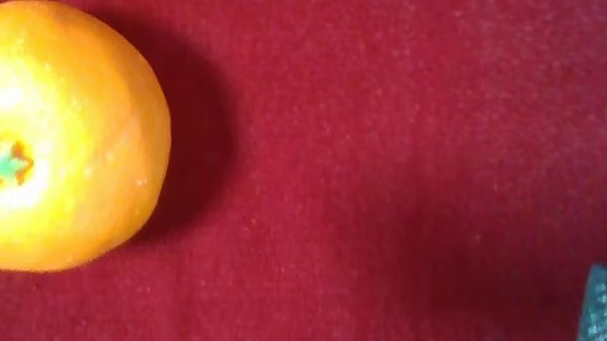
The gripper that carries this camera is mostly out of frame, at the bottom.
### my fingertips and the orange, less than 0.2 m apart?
yep

